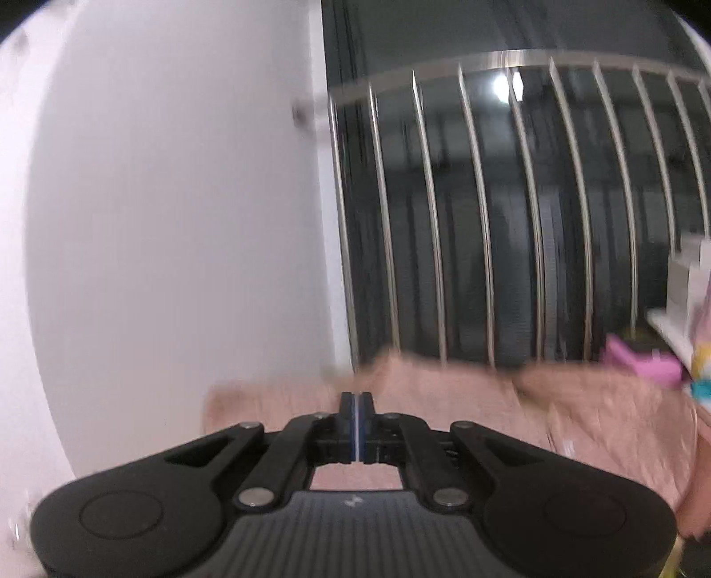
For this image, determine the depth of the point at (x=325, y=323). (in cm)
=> 109.2 cm.
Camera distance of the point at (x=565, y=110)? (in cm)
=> 57.3 cm.
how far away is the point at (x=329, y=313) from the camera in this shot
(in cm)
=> 111.3 cm.
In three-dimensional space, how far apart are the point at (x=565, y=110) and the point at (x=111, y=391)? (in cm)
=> 117.9 cm.
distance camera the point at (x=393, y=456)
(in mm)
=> 97 mm.
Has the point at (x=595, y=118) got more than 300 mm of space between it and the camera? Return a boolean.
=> True
